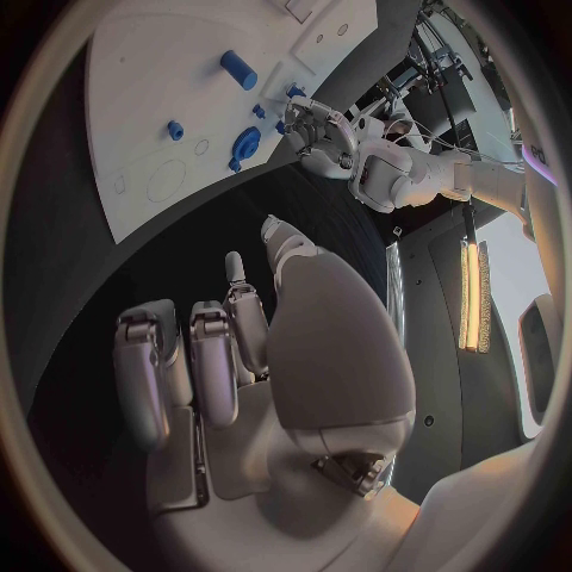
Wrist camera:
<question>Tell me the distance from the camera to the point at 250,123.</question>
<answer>21.8 cm</answer>
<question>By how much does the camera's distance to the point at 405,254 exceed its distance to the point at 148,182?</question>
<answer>195.0 cm</answer>
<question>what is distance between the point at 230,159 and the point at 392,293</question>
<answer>220.2 cm</answer>
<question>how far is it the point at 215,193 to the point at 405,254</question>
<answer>276.2 cm</answer>
